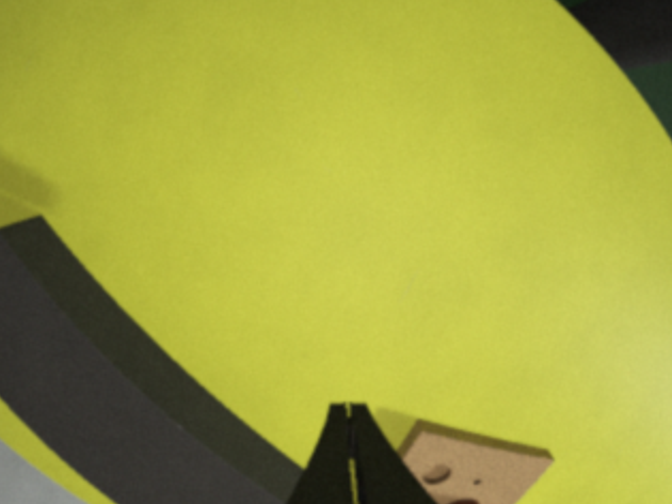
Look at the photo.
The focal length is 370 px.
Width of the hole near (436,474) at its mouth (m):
0.021
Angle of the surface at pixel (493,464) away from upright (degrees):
90
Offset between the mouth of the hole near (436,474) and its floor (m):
0.006
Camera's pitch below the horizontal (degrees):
76
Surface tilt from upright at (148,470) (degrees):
90
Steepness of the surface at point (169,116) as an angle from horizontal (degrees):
0
